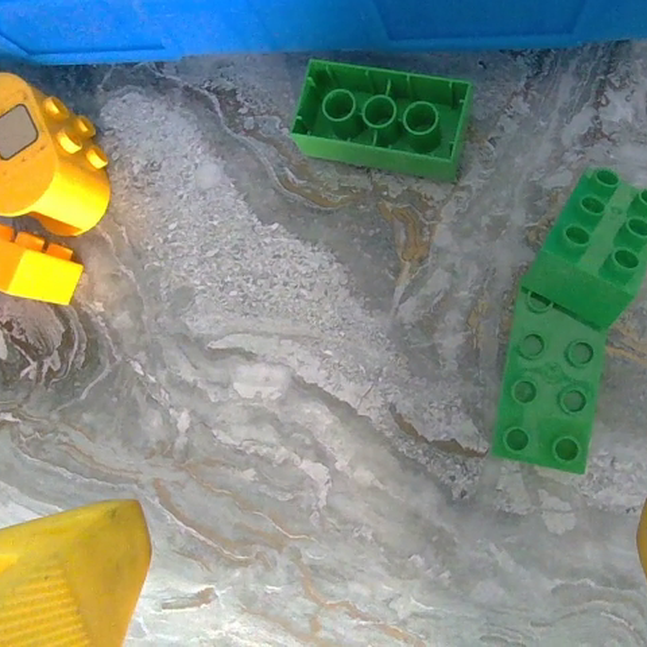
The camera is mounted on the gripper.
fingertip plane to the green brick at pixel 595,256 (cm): 8.8
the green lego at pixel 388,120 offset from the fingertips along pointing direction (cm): 13.8
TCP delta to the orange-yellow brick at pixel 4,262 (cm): 15.1 to the left; 0.7 up; 12.6 forward
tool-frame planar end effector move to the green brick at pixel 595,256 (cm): 6.4 to the right; 2.1 up
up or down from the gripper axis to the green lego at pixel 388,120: up
